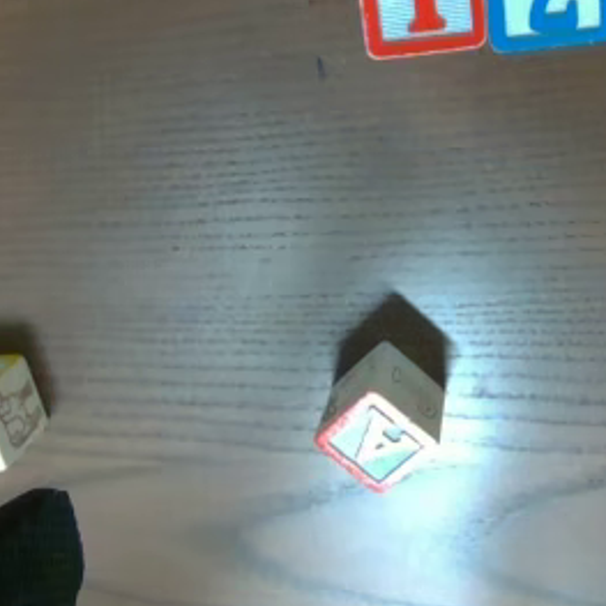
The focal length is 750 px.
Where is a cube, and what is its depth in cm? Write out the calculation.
Pixel: (385, 406)
Edges: (344, 464), (423, 374)
Size in pixels = sqrt((423 - 344)**2 + (464 - 374)**2) = 120 px
Real size ~ 3.9 cm
Distance = focal length * real size / size in pixels = 750 * 3.9 / 120 = 24.4 cm
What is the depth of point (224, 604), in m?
0.32
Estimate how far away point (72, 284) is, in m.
0.26
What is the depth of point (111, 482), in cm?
30.0
